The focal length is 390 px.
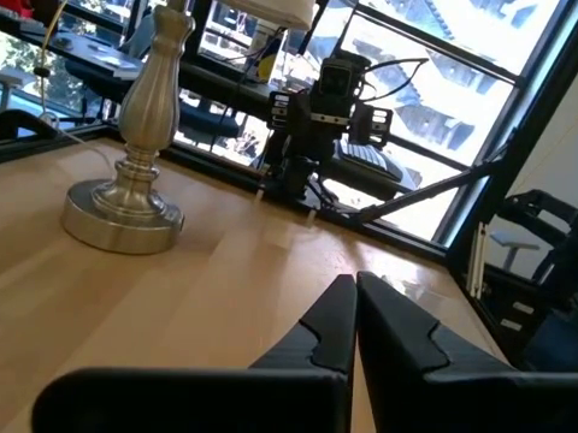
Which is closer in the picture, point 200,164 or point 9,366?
point 9,366

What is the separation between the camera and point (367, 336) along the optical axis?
8.8 cm

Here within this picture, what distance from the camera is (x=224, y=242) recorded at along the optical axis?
0.531 metres

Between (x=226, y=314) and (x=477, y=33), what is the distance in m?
3.734

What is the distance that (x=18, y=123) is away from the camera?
594 mm

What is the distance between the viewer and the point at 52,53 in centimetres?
212.6

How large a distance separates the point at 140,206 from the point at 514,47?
12.613ft

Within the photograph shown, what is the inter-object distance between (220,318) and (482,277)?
54.5cm

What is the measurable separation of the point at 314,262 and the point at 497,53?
3562 millimetres

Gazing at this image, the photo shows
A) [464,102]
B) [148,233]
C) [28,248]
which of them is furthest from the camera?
[464,102]

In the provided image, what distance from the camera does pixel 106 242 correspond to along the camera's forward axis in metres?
0.413

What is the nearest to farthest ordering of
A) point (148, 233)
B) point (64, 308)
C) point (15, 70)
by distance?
1. point (64, 308)
2. point (148, 233)
3. point (15, 70)

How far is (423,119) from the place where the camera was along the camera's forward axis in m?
3.496

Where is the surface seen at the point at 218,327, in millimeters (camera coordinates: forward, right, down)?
(368, -66, 105)

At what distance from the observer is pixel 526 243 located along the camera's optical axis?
1778 millimetres

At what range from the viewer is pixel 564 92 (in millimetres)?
655

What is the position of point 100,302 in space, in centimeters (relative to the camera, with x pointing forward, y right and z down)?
(34.2, -16.2, 7.5)

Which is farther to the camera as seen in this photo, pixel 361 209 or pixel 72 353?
pixel 361 209

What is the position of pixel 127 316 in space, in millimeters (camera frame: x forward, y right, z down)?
(338, -138, 86)

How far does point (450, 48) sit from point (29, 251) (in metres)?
3.687

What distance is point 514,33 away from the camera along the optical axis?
324.7 cm

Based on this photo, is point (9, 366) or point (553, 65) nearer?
point (9, 366)

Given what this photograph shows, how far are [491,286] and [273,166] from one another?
20.26 inches
